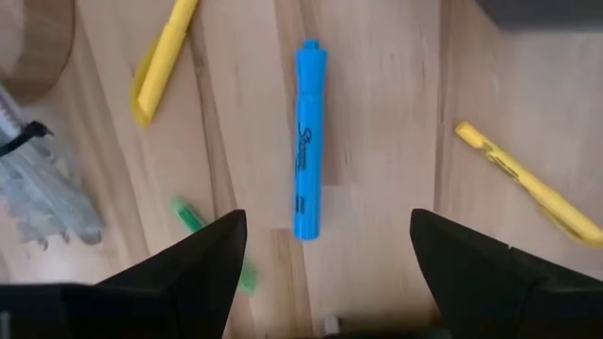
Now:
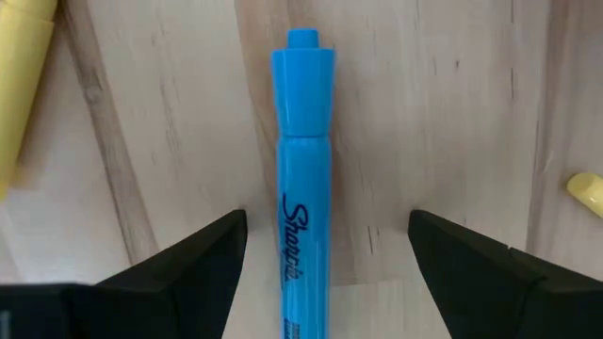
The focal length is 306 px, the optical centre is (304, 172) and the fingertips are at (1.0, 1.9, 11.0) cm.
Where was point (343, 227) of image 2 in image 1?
[330, 150]
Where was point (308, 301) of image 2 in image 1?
[310, 184]
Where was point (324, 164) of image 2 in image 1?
[320, 108]
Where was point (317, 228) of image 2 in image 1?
[317, 143]
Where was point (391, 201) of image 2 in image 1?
[357, 135]
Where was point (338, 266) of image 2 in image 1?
[328, 174]
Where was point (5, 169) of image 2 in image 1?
[150, 112]
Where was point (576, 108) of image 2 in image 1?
[458, 86]
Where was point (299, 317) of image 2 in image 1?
[304, 194]
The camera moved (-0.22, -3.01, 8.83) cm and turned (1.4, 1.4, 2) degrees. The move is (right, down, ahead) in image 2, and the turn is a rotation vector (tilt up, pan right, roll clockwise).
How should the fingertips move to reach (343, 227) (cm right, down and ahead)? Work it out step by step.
Match in image 1: (330, 150)
Lens distortion: small
Without the rotation = (330, 150) rotated by (-1.4, -1.4, -2) degrees = (322, 157)
Disparity in y = 157 - 227 = -70 px
Pixels from centre = 157 - 172 = -15 px
Depth = (focal length * move down - pixels from centre * move ahead) / disparity = (306 * (-3.01) - (-15) * 8.83) / (-70) = (-921.06 - (-132.45)) / (-70) = -788.61 / (-70) = 11.3 cm
Right of the camera = (x - centre x) * depth / focal length = (343 - 304) * 11.3 / 306 = 1.4 cm
Down from the camera = (y - centre y) * depth / focal length = (227 - 172) * 11.3 / 306 = 2.0 cm
Offset = (right, down, depth) - fingertips = (1.4, 2.0, 11.3) - (1.0, 1.9, 11.0) = (0.4, 0.1, 0.3) cm
Between the fingers? yes
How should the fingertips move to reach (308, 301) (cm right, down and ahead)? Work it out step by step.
Match in image 1: (310, 184)
Lens distortion: small
Without the rotation = (310, 184) rotated by (-1.4, -1.4, -2) degrees = (303, 191)
Disparity in y = 191 - 301 = -110 px
Pixels from centre = 191 - 172 = 19 px
Depth = (focal length * move down - pixels from centre * move ahead) / disparity = (306 * (-3.01) - 19 * 8.83) / (-110) = (-921.06 - 167.77) / (-110) = -1088.83 / (-110) = 9.9 cm
Right of the camera = (x - centre x) * depth / focal length = (308 - 304) * 9.9 / 306 = 0.1 cm
Down from the camera = (y - centre y) * depth / focal length = (301 - 172) * 9.9 / 306 = 4.2 cm
Offset = (right, down, depth) - fingertips = (0.1, 4.2, 9.9) - (1.0, 1.9, 11.0) = (-0.9, 2.3, -1.1) cm
Between the fingers? no
